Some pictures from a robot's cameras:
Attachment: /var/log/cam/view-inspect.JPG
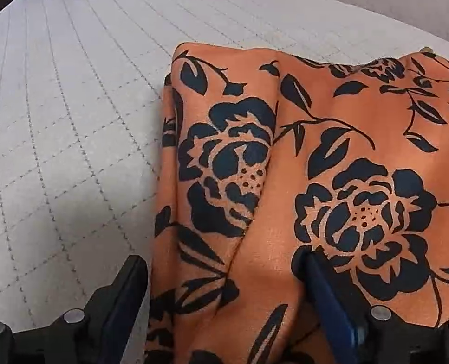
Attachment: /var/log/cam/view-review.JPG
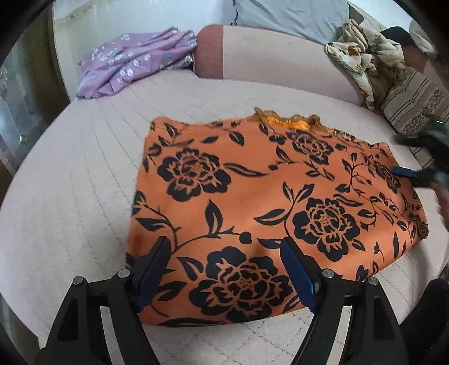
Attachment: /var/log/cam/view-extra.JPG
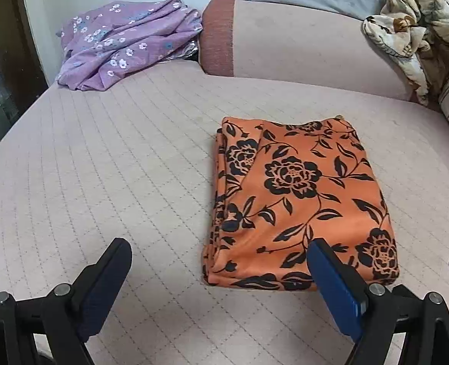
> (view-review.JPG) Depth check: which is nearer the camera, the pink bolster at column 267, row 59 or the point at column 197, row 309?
The point at column 197, row 309 is the nearer one.
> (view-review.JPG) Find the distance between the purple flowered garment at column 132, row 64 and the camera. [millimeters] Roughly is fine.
I'd estimate 354 mm.
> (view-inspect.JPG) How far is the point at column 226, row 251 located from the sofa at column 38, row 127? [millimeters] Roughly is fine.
It comes to 166 mm.
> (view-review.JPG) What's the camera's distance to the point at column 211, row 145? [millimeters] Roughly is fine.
Roughly 196 mm from the viewpoint.
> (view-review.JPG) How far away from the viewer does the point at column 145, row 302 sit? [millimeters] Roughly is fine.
It's about 63 mm away.
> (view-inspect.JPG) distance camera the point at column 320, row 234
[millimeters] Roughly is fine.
Around 105 mm.
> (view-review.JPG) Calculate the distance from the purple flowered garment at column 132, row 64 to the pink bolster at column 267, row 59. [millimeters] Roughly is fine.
That's roughly 417 mm.
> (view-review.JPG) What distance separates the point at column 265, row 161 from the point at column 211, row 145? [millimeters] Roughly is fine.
roughly 64 mm
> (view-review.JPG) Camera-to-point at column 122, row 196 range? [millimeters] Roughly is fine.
172 mm, roughly.
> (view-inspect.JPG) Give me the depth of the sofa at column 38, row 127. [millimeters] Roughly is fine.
171 mm.
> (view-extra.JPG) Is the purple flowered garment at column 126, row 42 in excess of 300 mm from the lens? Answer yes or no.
yes
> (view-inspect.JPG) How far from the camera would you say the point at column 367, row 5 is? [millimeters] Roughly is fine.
383 mm, roughly.
